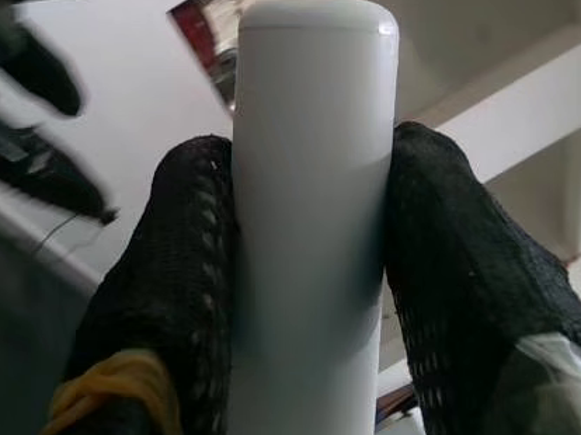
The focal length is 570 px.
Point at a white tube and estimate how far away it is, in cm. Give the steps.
Position in the image: (319, 55)
Edge pixels: (242, 239), (376, 246)
Apparent size = sqrt((376 - 242)^2 + (246 - 239)^2) = 134 px
Real size: about 2.0 cm
Distance = focal length * real size / apparent size = 570 * 2.0 / 134 = 8.5 cm
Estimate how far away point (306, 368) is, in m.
0.09
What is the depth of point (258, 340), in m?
0.09
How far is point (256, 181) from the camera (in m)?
0.08
